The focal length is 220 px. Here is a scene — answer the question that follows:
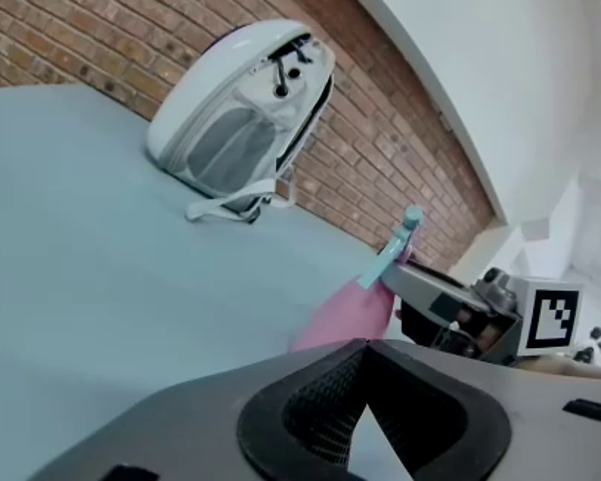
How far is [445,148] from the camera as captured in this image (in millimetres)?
849

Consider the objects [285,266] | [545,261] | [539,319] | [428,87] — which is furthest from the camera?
[545,261]

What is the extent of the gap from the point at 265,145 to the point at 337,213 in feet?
1.848

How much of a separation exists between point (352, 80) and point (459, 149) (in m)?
0.672

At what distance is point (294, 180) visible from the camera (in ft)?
2.583

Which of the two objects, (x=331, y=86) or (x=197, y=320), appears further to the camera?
(x=331, y=86)

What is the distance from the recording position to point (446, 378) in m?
0.060

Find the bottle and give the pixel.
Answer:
(343, 317)

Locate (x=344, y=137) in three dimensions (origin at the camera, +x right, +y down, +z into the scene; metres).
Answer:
(0.147, -0.371, 0.745)

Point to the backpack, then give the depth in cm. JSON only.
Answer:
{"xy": [238, 123], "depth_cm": 35.5}

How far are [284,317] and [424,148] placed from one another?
923mm

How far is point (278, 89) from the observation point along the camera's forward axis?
0.351 m

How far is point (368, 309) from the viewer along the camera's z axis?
0.191 m

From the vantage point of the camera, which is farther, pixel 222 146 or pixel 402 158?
pixel 402 158

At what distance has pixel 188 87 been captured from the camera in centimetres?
33.8

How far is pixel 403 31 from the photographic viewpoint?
1.519 ft

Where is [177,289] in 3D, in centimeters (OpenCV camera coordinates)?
(-13.8, 5.4, 24.5)

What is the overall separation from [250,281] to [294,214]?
0.419 metres

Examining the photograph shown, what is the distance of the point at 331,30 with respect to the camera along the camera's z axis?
53.5cm
